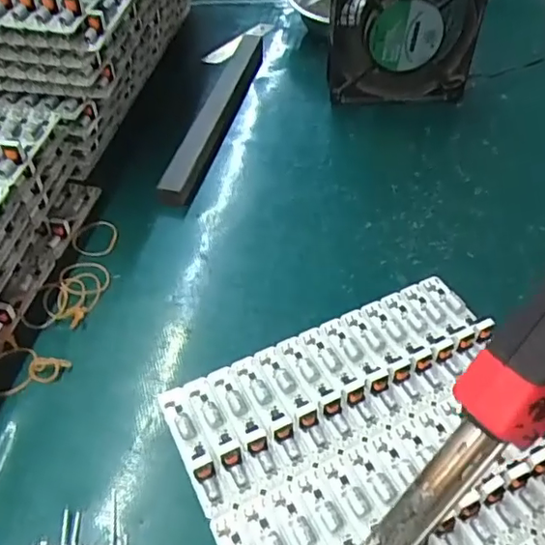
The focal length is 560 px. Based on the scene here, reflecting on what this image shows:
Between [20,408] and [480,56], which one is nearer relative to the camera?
[20,408]

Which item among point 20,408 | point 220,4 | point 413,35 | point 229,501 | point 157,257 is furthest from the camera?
point 220,4

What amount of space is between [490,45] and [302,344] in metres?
0.36

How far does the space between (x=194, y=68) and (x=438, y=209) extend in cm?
29.3

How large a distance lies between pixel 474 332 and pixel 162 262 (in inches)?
8.22

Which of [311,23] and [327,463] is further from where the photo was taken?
[311,23]

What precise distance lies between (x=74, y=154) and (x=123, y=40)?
9.6cm

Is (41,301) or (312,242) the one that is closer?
(41,301)

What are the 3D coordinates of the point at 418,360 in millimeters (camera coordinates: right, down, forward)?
(83, 50, 319)

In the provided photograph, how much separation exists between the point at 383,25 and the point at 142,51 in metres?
0.21

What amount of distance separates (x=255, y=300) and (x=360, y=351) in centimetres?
7.8

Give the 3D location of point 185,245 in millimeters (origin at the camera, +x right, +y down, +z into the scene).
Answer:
(-62, -19, 399)

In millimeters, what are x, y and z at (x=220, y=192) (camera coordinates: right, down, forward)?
(-40, -61, 432)

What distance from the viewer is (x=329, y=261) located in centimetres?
38.6

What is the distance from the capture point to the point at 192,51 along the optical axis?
22.48 inches

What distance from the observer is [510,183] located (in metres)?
0.43

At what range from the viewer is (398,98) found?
0.51 meters

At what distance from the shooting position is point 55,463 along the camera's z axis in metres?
0.29

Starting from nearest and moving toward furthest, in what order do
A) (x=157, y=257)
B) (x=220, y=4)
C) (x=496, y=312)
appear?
(x=496, y=312) < (x=157, y=257) < (x=220, y=4)

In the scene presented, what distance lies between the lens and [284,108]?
0.50 m

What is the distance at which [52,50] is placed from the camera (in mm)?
366

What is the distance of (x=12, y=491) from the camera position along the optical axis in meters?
0.28

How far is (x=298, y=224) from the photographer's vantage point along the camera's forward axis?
0.41 metres
